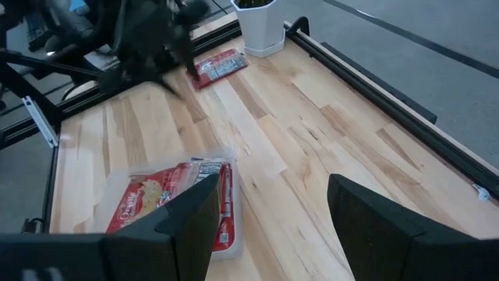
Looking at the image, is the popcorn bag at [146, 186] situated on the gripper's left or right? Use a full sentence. For alignment with the popcorn bag at [146, 186], the direction of travel is left.
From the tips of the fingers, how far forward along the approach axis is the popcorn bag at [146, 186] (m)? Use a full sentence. The forward distance from the fingertips along the gripper's pointing direction to the popcorn bag at [146, 186] is 0.301 metres.
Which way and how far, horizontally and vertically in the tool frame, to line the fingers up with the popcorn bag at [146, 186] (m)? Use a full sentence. To center the popcorn bag at [146, 186] on the tool axis, the gripper moves 0.200 metres to the left and 0.178 metres down.
